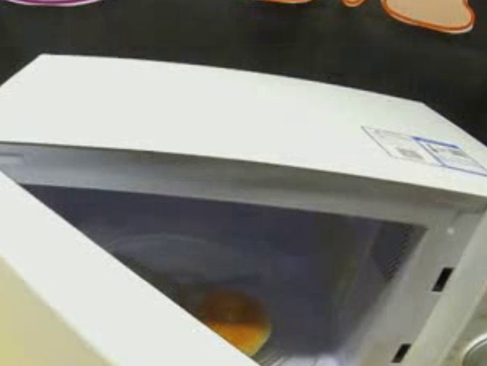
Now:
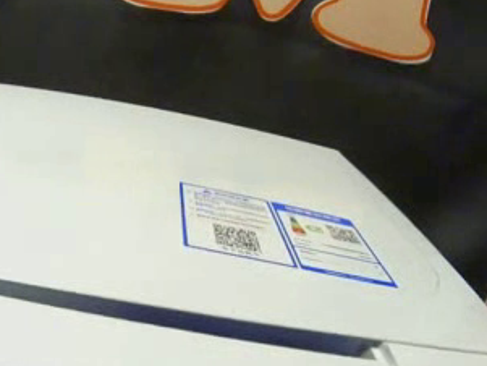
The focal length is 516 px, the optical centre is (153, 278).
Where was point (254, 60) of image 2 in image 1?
[340, 36]
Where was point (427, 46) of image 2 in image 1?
[469, 19]
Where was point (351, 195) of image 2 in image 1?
[449, 131]
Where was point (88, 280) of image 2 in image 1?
[368, 168]
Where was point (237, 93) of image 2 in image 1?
[330, 62]
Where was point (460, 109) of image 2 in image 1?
out of view
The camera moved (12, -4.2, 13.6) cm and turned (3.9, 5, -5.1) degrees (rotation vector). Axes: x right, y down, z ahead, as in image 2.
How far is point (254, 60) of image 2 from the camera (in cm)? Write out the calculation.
Match in image 1: (340, 36)
Lens distortion: too large to triangulate
Depth by eye ≈ 49.1 cm
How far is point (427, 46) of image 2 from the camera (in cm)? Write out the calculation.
Match in image 1: (469, 19)
Lens distortion: too large to triangulate
Depth by eye ≈ 45.7 cm
